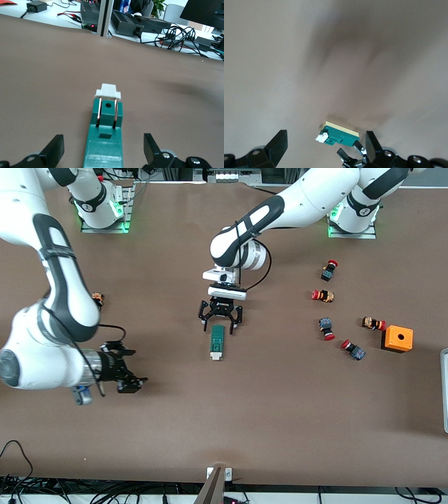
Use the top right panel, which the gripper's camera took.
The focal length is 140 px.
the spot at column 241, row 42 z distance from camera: 27.5 cm
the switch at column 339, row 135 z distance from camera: 39.9 cm
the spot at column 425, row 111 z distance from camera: 38.3 cm
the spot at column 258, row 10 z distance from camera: 24.0 cm
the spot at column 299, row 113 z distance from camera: 39.3 cm
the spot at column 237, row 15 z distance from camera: 24.5 cm
